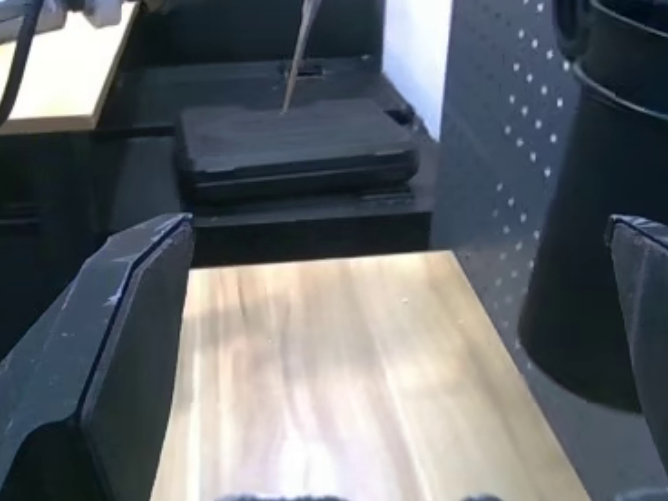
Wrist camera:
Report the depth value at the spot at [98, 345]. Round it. Approximately 4 inches
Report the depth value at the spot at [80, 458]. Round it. Approximately 3 inches
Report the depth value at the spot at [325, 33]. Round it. Approximately 59 inches
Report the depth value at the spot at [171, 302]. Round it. Approximately 5 inches
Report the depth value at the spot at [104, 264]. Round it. Approximately 4 inches
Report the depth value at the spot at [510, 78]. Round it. Approximately 20 inches
